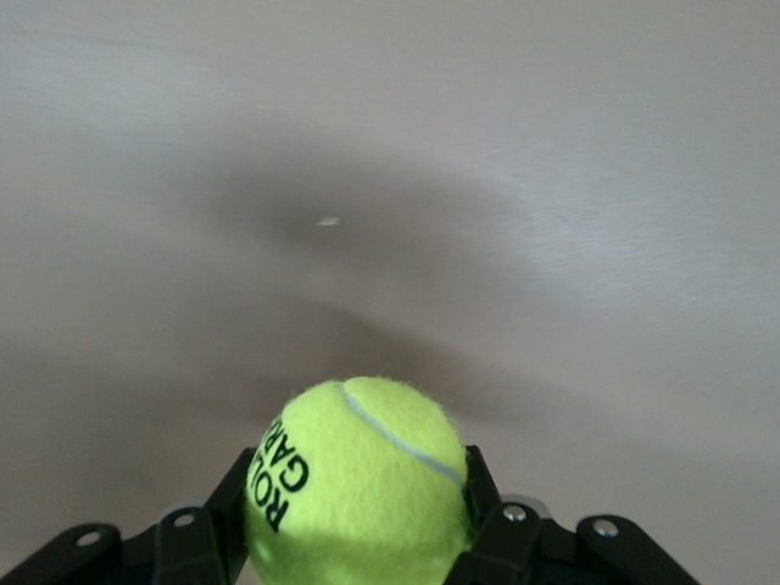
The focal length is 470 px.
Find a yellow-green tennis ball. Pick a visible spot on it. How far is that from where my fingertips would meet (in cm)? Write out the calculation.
Where the fingertips would meet: pixel (361, 466), depth ≈ 16.4 cm
Yellow-green tennis ball: pixel (356, 478), depth ≈ 10.7 cm
Ahead = object depth - fingertip depth = 10.7 - 16.4 = -5.7 cm
Right of the fingertips ≈ 0.3 cm
Down from the fingertips ≈ -1.8 cm
Distance = √(ahead² + right² + down²) = √((-5.7)² + 0.3² + (-1.8)²) = 6.0 cm
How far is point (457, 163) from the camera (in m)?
0.20
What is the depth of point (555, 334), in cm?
20.9
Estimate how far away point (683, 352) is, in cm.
20.4
